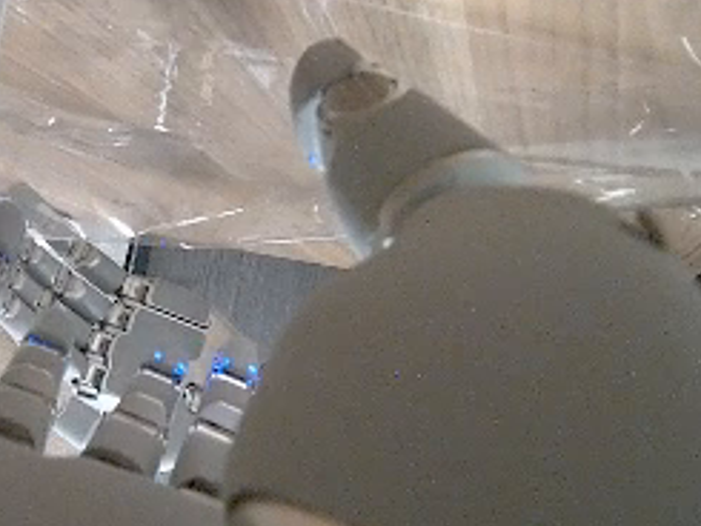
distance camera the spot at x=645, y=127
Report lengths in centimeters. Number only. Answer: 25.0
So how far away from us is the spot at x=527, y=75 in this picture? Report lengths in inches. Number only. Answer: 8.6
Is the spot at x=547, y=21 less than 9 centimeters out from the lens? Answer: Nope.
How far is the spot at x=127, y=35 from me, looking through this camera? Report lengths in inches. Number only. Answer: 8.3
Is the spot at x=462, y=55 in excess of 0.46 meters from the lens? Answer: Nope.
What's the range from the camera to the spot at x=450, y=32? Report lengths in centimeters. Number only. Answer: 19.5
